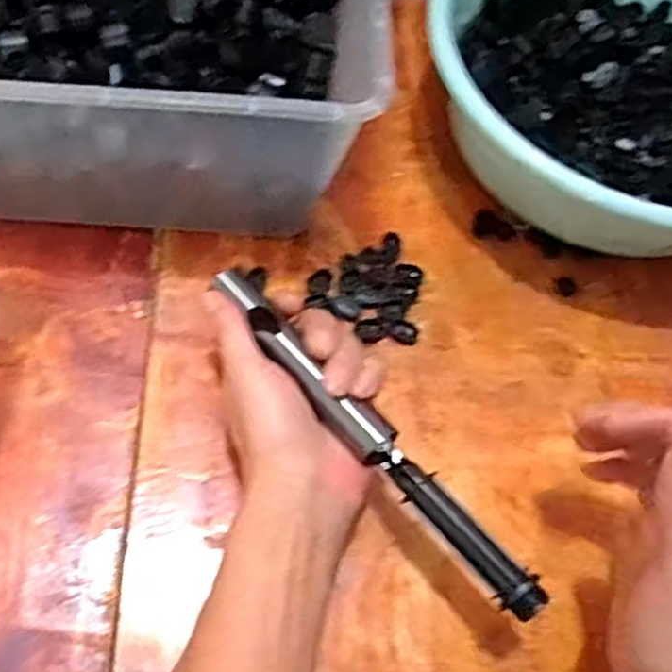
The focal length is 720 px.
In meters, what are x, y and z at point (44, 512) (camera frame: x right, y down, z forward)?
(-0.170, 0.103, 0.397)

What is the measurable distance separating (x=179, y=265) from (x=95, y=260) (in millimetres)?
58

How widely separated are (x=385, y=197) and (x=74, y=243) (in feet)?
0.754

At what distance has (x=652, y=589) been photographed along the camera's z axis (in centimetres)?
31.7

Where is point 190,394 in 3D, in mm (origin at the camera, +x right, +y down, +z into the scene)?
(-94, 38, 452)

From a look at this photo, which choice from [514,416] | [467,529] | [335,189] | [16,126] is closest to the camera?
[467,529]

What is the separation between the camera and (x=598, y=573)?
17.21 inches

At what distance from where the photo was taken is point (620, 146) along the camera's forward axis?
56.6 centimetres

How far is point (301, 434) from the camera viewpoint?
1.244 feet

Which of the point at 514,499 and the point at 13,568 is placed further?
the point at 514,499

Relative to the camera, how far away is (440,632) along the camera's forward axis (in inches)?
15.99

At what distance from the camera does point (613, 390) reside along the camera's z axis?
0.497m

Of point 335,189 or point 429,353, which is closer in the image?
point 429,353

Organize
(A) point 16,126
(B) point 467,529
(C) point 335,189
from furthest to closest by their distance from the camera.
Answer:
(C) point 335,189
(A) point 16,126
(B) point 467,529

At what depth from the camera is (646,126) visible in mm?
591

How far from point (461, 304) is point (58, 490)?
0.292m

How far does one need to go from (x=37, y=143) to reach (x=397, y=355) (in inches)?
10.32

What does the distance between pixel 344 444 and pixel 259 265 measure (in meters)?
0.163

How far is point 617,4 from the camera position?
2.068 ft

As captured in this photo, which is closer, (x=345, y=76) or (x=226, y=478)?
(x=226, y=478)

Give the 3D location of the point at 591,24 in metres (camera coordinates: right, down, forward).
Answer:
(0.193, -0.240, 0.610)

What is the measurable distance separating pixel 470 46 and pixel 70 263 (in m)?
0.339

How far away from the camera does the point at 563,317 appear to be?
52.1 cm
